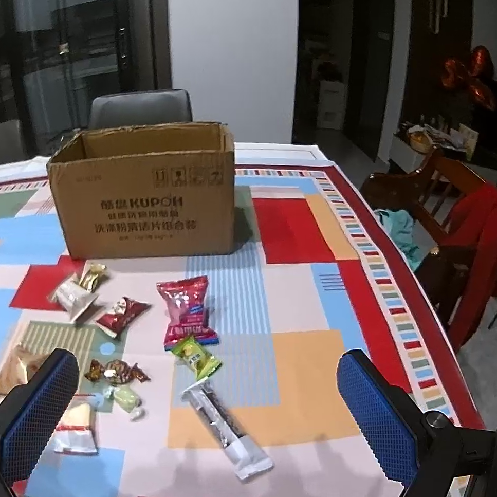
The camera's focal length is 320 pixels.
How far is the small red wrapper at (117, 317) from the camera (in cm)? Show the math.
True size ~ 5.1 cm
Endpoints: (103, 331), (136, 300)
Size in pixels = sqrt((136 - 103)**2 + (331 - 300)**2) = 45 px
Distance from the camera = focal length * true size / size in pixels = 320 * 5.1 / 45 = 36.3 cm
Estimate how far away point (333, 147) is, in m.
2.877
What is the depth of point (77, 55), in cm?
133.3
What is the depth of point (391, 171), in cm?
231.1
